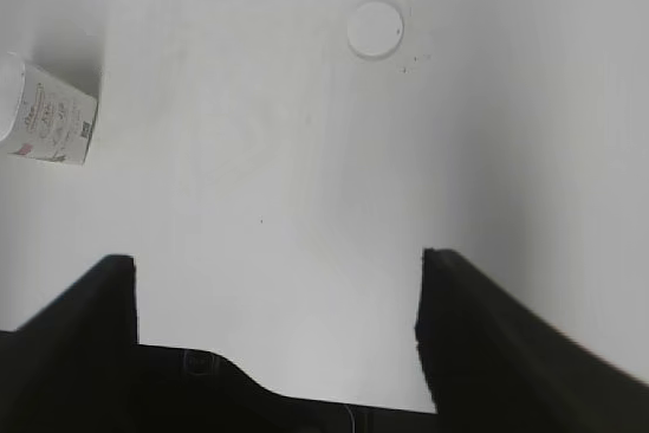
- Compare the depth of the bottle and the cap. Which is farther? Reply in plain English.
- the cap
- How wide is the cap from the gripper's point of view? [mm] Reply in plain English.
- Around 39 millimetres across.
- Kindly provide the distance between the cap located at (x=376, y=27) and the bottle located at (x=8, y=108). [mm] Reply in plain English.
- It's about 245 millimetres.
